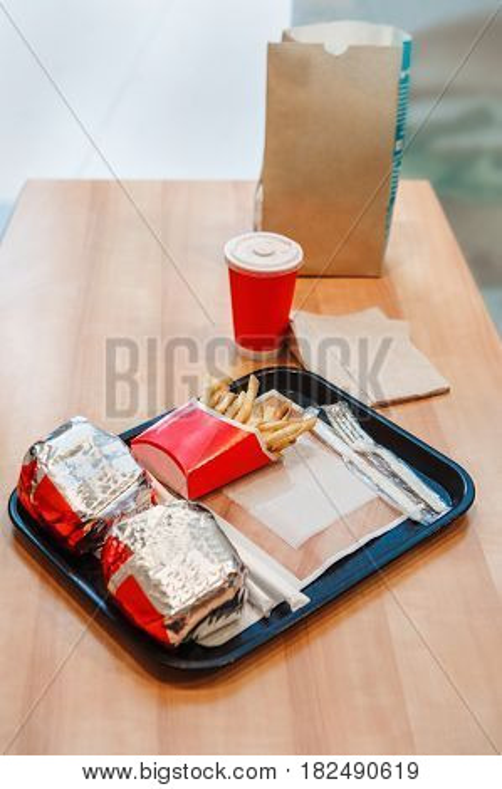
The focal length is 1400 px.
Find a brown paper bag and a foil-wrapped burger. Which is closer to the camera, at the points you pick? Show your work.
Brown paper bag: at (333, 143), depth ≈ 162.1 cm
Foil-wrapped burger: at (173, 571), depth ≈ 118.0 cm
Compare the depths: 118.0 < 162.1
Answer: foil-wrapped burger
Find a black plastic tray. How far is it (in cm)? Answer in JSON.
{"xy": [321, 586], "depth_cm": 126.8}
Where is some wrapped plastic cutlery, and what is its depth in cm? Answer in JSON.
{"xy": [380, 465], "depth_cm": 140.2}
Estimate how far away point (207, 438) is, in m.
1.355
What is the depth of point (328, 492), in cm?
135.9
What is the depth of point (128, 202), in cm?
186.4
